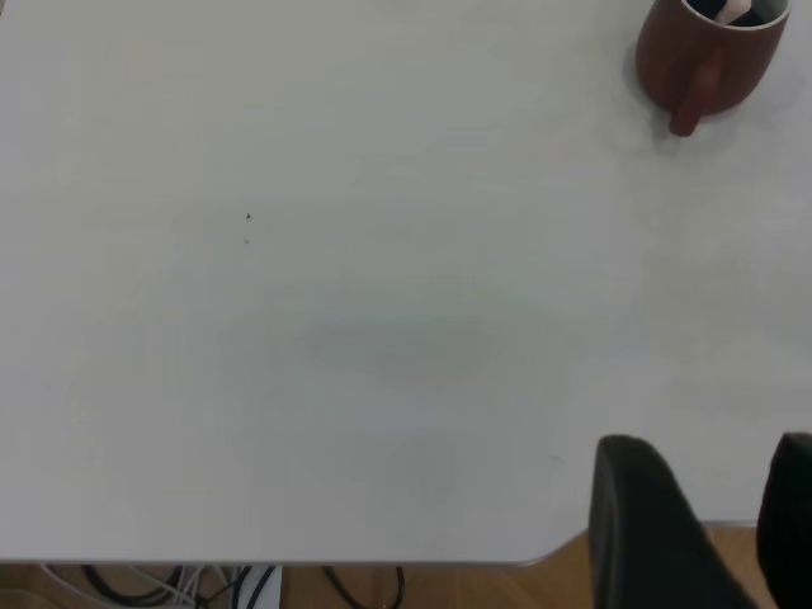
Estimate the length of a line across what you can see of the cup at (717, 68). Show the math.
True size ≈ 9.1 cm
Edge pixels: (635, 68), (766, 68)
Size in pixels = 766 − 635 = 131 px
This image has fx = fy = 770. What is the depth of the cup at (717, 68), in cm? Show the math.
Distance = focal length × true size / size in pixels = 770 × 9.1 / 131 = 53.5 cm
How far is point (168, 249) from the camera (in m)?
0.520
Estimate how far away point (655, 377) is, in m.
0.488
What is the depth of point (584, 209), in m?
0.541
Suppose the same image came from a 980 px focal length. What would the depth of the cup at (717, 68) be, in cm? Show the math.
Distance = focal length × true size / size in pixels = 980 × 9.1 / 131 = 68.1 cm
